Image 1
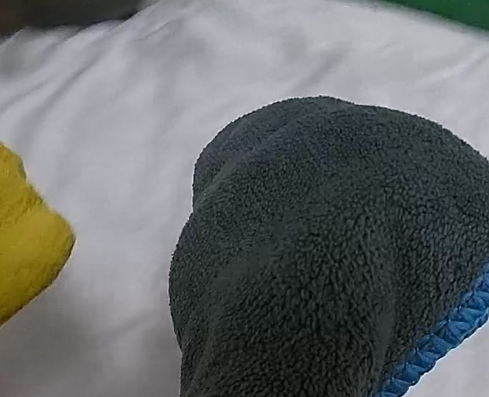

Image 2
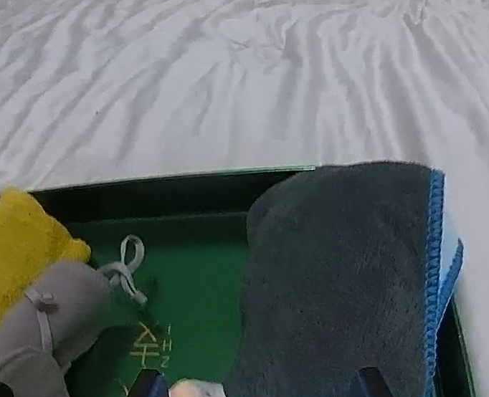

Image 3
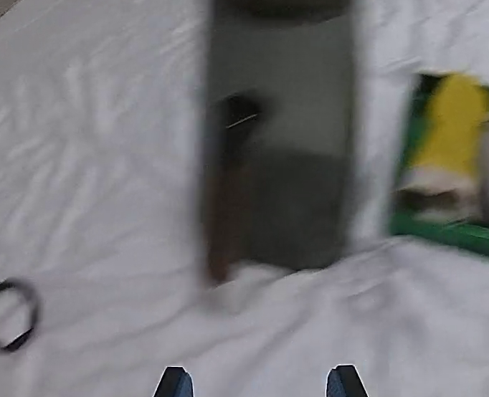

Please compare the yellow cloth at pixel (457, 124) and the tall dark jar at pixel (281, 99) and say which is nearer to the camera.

tall dark jar

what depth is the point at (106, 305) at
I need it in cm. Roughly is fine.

34

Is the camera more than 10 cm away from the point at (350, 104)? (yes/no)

Yes.

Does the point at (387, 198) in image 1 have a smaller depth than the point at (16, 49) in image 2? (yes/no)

Yes.

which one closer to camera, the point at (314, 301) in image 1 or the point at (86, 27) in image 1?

point at (314, 301) in image 1

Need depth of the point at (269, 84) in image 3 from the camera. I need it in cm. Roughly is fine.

26

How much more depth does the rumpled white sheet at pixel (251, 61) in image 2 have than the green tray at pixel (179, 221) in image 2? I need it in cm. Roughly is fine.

13

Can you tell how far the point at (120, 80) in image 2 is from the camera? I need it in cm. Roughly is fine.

41

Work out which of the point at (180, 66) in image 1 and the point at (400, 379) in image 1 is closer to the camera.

point at (400, 379) in image 1

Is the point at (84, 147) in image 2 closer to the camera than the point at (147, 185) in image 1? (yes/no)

No.

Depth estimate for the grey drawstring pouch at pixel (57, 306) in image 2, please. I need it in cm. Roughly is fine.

19

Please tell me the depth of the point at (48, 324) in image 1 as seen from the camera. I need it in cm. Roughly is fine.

22

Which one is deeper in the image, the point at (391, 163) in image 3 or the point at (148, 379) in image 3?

point at (391, 163) in image 3

